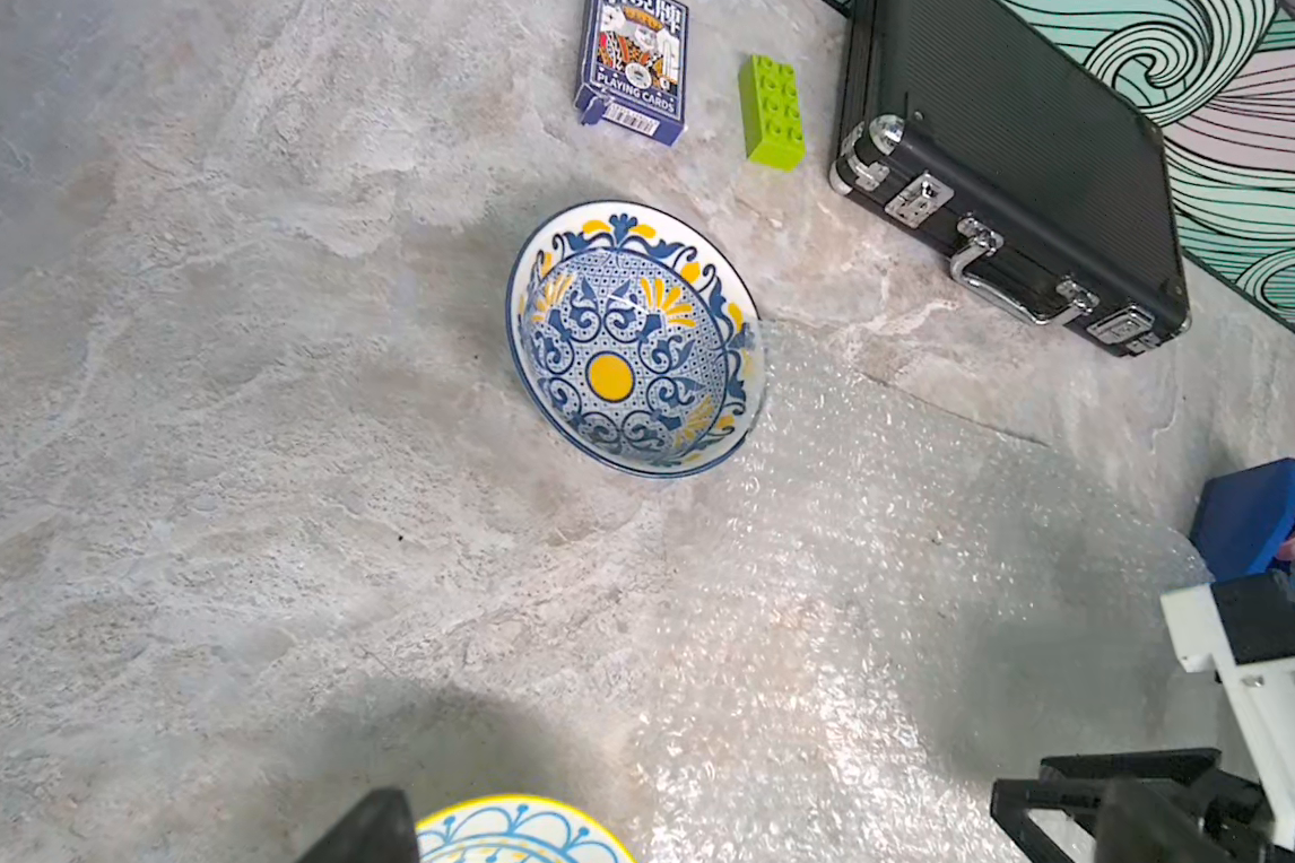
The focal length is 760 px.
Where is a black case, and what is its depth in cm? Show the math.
Pixel: (992, 150)
Endpoints: (849, 38), (1187, 311)
Span in the image = √((1187 − 849)² + (311 − 38)²) = 434 px
Actual span ≈ 30.5 cm
Depth = focal length × actual span / span in the image = 760 × 30.5 / 434 = 53.4 cm
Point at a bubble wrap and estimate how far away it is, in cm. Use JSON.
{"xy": [918, 635], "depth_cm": 40.3}
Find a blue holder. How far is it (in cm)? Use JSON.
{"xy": [1249, 503], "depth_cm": 55.6}
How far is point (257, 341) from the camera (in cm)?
29.6
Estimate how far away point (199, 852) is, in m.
0.24
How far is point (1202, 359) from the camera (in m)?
0.67
